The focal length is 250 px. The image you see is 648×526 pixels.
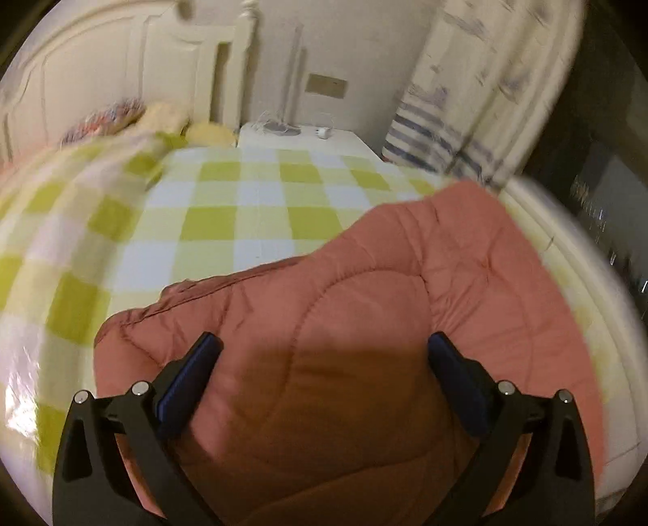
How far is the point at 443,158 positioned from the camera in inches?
29.67

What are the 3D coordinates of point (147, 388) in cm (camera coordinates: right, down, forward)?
(-6.5, 4.5, 6.8)

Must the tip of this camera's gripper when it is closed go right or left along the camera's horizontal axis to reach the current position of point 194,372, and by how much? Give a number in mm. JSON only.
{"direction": "left", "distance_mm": 56}

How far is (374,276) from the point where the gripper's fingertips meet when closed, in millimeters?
53

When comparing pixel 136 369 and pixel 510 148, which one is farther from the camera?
pixel 510 148

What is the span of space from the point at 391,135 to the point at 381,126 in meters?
0.27

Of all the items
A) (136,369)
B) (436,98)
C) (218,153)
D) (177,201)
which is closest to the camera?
(136,369)

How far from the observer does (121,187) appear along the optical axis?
220 millimetres

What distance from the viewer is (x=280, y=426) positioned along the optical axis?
0.310 feet

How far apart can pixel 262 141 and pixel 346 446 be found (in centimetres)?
89.8

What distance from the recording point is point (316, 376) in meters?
0.11

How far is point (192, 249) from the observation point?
0.705 ft

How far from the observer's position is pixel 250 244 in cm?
23.4

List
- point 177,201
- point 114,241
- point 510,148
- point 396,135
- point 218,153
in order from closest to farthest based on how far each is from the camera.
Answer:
point 114,241
point 177,201
point 218,153
point 510,148
point 396,135

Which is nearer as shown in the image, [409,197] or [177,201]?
[177,201]

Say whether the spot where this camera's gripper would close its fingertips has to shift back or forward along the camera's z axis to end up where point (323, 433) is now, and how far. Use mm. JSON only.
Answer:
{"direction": "back", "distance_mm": 36}

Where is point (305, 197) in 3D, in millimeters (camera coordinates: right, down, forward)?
(-22, -87, 308)

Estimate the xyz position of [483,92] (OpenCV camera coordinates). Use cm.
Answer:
(50.9, -54.7, 51.9)

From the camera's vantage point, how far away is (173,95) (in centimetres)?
69.6

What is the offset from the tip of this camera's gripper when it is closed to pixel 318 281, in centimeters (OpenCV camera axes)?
(-0.2, -2.6, 1.7)

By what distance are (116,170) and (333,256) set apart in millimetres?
301

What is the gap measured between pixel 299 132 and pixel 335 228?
0.79 meters

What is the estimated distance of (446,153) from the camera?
741 mm

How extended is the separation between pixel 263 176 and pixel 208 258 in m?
0.16

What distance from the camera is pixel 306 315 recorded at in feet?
0.44

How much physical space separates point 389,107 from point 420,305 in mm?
1190
